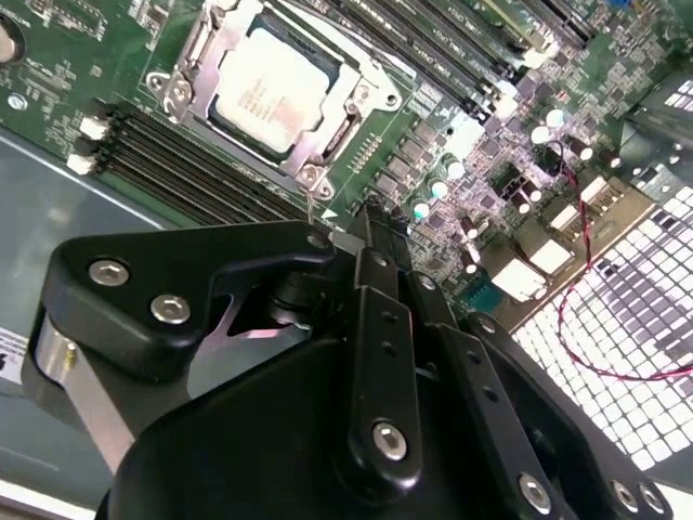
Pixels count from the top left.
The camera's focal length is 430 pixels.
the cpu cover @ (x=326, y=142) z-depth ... 204 mm
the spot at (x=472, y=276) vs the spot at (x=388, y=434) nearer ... the spot at (x=388, y=434)
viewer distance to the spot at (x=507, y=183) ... 211 mm
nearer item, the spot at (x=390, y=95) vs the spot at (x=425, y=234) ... the spot at (x=390, y=95)
